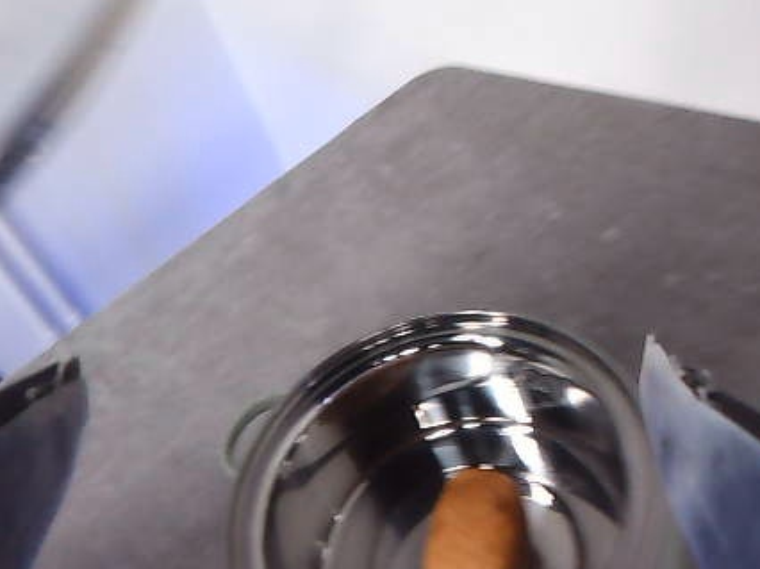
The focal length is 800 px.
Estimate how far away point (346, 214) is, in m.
0.891
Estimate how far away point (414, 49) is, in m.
1.148
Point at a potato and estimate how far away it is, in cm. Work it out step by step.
Location: (479, 548)
Edge pixels: (425, 548), (529, 566)
Size in pixels = sqrt((529 - 425)**2 + (566 - 548)**2) = 106 px
Real size ~ 5.6 cm
Depth = focal length * real size / size in pixels = 800 * 5.6 / 106 = 42.3 cm
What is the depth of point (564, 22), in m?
0.907
